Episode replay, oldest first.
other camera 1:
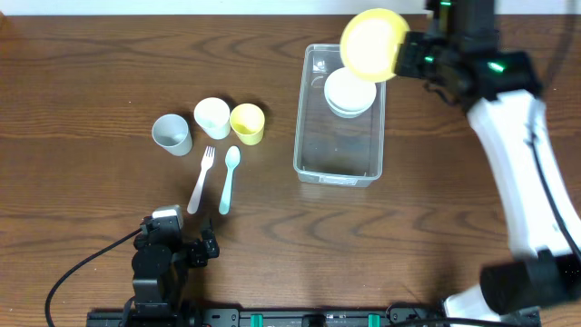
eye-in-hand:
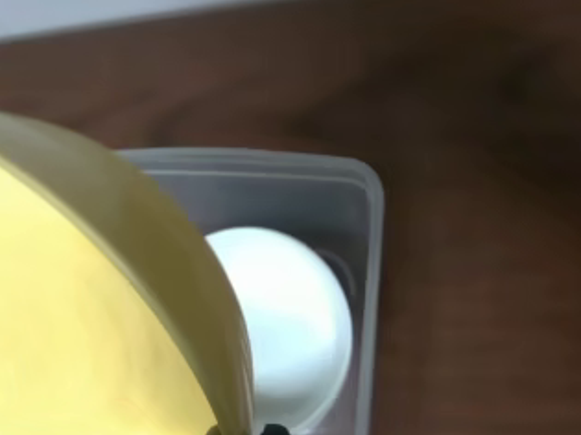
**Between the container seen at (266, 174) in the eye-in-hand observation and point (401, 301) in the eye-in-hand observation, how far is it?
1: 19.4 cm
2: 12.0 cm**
2

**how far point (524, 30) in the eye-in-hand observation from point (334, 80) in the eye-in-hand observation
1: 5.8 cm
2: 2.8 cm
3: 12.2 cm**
3

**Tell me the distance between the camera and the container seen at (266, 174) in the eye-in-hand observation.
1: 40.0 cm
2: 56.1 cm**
1

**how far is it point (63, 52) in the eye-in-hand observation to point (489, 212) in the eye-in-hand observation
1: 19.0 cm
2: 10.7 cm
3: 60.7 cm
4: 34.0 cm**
4

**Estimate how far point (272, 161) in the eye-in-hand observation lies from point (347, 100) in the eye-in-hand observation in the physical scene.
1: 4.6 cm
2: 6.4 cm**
2

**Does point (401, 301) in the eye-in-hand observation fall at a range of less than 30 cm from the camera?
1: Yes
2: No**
2

